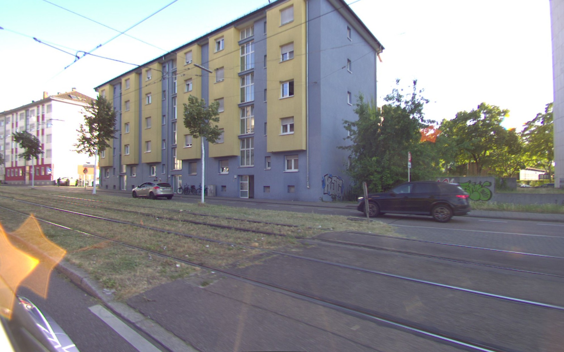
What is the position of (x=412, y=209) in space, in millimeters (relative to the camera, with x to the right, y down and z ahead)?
(5687, 1424, 12369)

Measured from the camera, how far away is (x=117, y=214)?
37.3ft

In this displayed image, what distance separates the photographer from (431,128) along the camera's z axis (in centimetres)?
1878

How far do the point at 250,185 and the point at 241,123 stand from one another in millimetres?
5626

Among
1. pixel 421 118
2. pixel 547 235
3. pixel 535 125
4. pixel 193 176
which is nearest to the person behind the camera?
pixel 547 235

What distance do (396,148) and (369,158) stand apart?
1.81 m

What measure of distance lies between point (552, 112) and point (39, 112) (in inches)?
3332

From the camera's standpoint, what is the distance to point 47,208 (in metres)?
13.4

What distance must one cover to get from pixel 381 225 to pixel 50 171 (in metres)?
63.5

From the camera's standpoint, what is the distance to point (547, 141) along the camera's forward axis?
117 ft

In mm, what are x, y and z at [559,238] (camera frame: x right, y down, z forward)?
(7684, 1668, 7986)

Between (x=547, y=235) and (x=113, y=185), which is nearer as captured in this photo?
(x=547, y=235)

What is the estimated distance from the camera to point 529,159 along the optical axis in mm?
47717

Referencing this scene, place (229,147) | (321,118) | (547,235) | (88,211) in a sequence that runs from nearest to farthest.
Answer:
(547,235)
(88,211)
(321,118)
(229,147)

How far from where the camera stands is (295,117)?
71.3ft

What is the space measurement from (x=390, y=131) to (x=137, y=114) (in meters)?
31.2

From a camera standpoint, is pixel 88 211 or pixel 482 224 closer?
pixel 482 224

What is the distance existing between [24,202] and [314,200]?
57.1ft

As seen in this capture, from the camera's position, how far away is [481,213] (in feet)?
36.7

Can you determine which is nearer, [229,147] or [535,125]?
[229,147]

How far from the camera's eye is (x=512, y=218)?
43.7 feet

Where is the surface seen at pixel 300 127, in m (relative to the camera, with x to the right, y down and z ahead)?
(1.67, -3.40, 21.48)

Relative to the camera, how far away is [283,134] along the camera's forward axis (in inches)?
882
